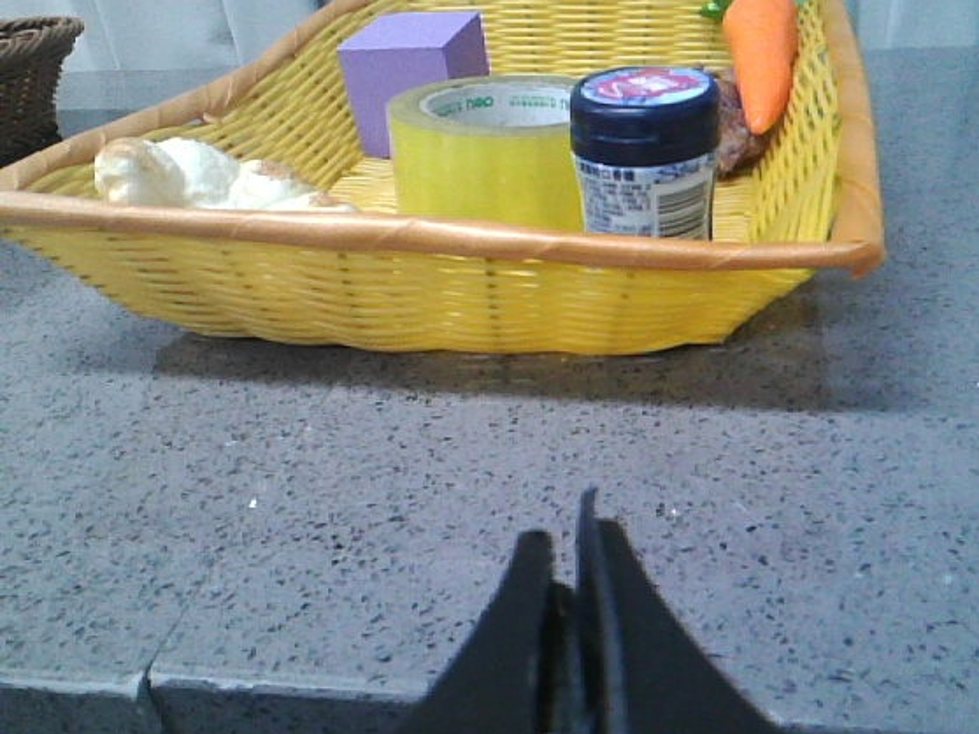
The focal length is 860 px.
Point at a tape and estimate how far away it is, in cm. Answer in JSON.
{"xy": [483, 153], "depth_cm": 32.9}
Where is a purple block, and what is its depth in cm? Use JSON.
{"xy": [413, 71], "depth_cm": 44.3}
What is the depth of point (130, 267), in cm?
28.3
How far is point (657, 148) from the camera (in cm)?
26.2
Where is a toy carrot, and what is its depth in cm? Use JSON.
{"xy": [764, 46], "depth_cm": 42.8}
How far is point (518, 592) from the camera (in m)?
0.094
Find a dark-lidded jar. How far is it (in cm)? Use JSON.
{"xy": [644, 151], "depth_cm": 26.2}
